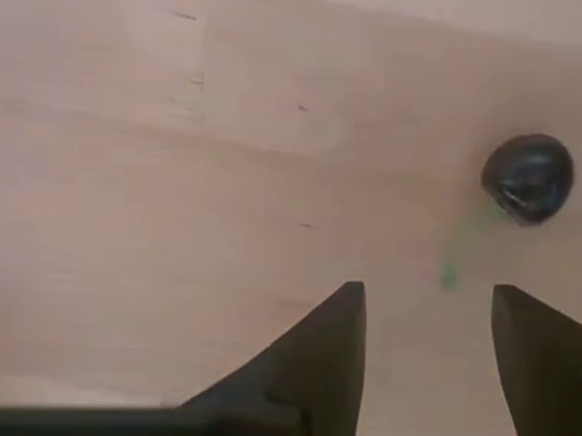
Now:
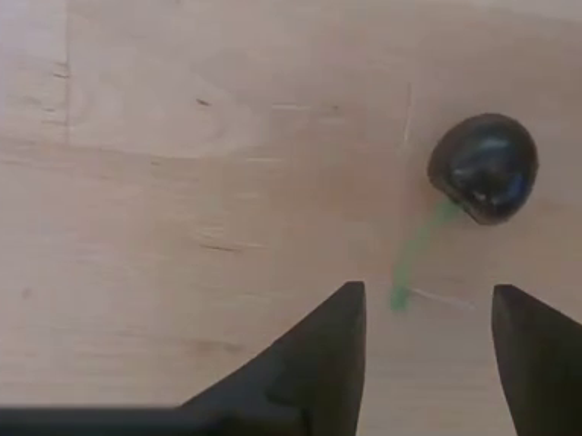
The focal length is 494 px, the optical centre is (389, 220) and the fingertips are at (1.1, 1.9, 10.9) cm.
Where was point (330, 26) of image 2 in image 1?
[408, 53]
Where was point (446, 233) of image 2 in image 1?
[490, 230]
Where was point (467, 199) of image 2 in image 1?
[510, 205]
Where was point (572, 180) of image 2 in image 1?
out of view
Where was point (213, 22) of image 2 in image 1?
[315, 45]
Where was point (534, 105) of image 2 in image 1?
[578, 126]
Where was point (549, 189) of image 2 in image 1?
out of view
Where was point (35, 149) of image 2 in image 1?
[175, 138]
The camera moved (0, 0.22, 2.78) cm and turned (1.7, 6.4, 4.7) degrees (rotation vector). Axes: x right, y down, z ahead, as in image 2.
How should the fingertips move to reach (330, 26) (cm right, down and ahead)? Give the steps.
Match in image 1: (408, 53)
Lens distortion: small
Without the rotation = (408, 53) rotated by (-1.7, -6.4, -4.7) degrees = (340, 70)
Disparity in y = 70 - 26 = 44 px
Pixels from centre = 70 - 220 = -150 px
Depth = (focal length * move down - pixels from centre * move ahead) / disparity = (494 * 0.22 - (-150) * 2.78) / 44 = (108.68 - (-417)) / 44 = 525.68 / 44 = 11.9 cm
Right of the camera = (x - centre x) * depth / focal length = (330 - 389) * 11.9 / 494 = -1.4 cm
Down from the camera = (y - centre y) * depth / focal length = (26 - 220) * 11.9 / 494 = -4.7 cm
Offset = (right, down, depth) - fingertips = (-1.4, -4.7, 11.9) - (1.1, 1.9, 10.9) = (-2.5, -6.6, 1.0) cm
Is that point where the fingertips would close? no
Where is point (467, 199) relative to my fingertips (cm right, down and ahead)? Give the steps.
Match in image 1: (510, 205)
Lens distortion: small
Without the rotation = (510, 205) rotated by (-1.7, -6.4, -4.7) degrees = (452, 212)
Disparity in x = 452 - 467 = -15 px
Pixels from centre = 452 - 389 = 63 px
Depth = (focal length * move right - pixels from centre * move ahead) / disparity = (494 * 0 - 63 * 2.78) / (-15) = (0 - 175.14) / (-15) = -175.14 / (-15) = 11.7 cm
Right of the camera = (x - centre x) * depth / focal length = (467 - 389) * 11.7 / 494 = 1.8 cm
Down from the camera = (y - centre y) * depth / focal length = (199 - 220) * 11.7 / 494 = -0.5 cm
Offset = (right, down, depth) - fingertips = (1.8, -0.5, 11.7) - (1.1, 1.9, 10.9) = (0.7, -2.4, 0.8) cm
Is that point where the fingertips would close? no
